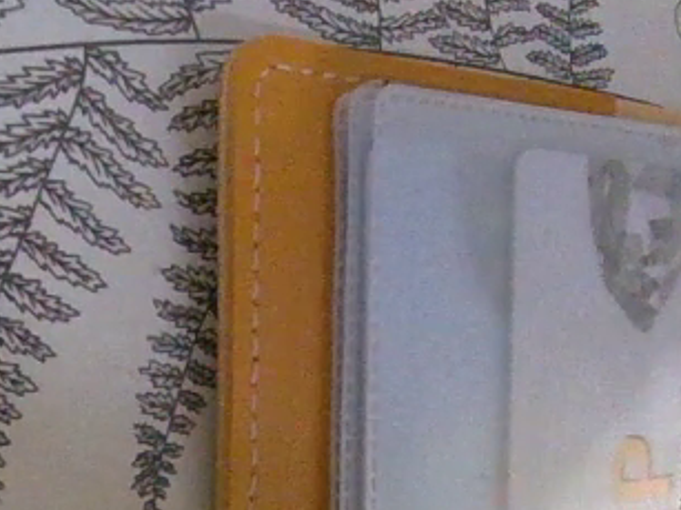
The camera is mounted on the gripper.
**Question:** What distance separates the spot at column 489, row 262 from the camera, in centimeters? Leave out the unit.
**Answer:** 10.3

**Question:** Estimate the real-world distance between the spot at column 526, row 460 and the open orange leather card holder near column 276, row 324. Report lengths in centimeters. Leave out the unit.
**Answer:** 3.6

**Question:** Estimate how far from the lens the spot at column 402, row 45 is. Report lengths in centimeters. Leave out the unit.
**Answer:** 11.2

